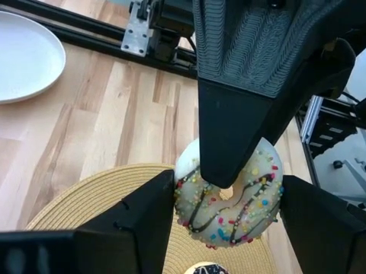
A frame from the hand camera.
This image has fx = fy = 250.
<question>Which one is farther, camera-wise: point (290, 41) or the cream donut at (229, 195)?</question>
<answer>The farther one is the cream donut at (229, 195).</answer>
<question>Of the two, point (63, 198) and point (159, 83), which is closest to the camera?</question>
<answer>It's point (63, 198).</answer>
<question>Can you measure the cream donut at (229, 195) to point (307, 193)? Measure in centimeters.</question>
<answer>2.8 cm or so.</answer>
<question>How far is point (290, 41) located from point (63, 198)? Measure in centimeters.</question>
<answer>The distance is about 36.0 cm.</answer>
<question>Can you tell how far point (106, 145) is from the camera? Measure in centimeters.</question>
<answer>Estimated at 41.4 cm.</answer>
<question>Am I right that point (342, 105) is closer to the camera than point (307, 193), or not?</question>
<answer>no</answer>
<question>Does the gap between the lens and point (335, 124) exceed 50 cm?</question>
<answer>yes</answer>
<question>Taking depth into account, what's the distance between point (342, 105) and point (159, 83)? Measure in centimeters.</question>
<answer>Looks like 53.2 cm.</answer>
